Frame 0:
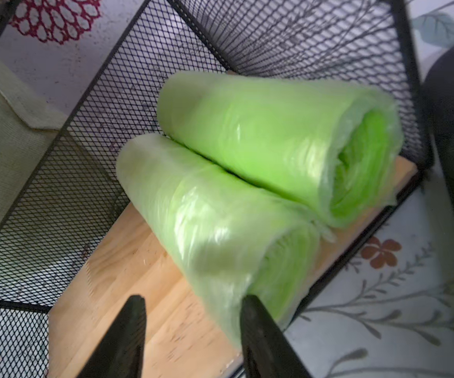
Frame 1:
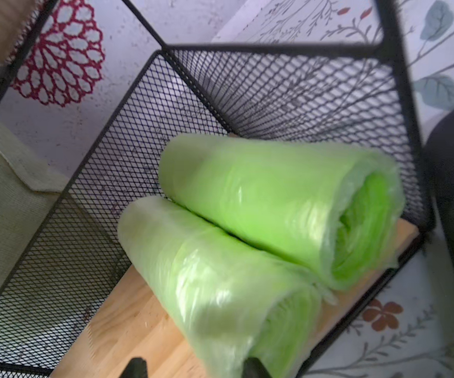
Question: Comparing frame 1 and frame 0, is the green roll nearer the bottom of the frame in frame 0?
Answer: no

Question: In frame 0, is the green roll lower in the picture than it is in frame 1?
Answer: no

